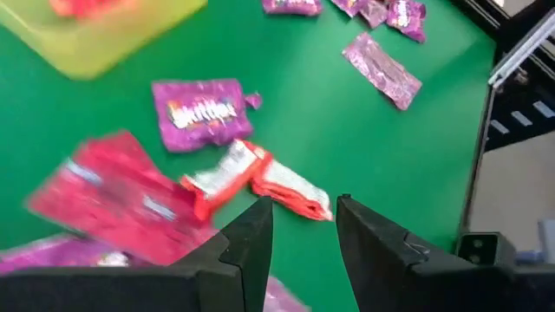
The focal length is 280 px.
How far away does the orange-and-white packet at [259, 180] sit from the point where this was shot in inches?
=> Measured from the camera, the orange-and-white packet at [259, 180] is 10 inches away.
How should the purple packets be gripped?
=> Grip them gently so the thin wrapper doesn't tear and the contents aren't crushed.
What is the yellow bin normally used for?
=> It is used to hold or collect small items.
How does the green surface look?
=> It looks plain and smooth, with no obvious pattern.
